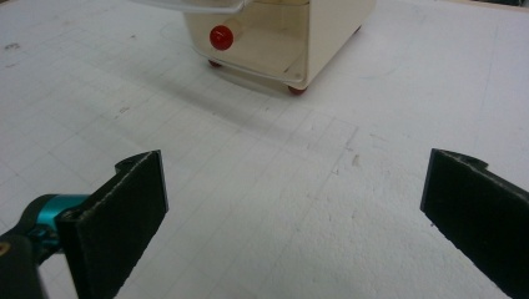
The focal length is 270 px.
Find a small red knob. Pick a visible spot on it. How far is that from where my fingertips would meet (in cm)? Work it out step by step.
Where the fingertips would meet: pixel (285, 170), depth ≈ 11.2 cm
Small red knob: pixel (221, 34), depth ≈ 19.3 cm
Ahead = object depth − fingertip depth = 19.3 − 11.2 = 8.1 cm
Right of the fingertips ≈ -3.9 cm
Down from the fingertips ≈ -9.1 cm
Total distance = √(ahead² + right² + down²) = √(8.1² + (-3.9)² + (-9.1)²) = 12.8 cm
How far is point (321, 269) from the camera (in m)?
0.140
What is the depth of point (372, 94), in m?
0.229
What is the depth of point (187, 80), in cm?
26.1
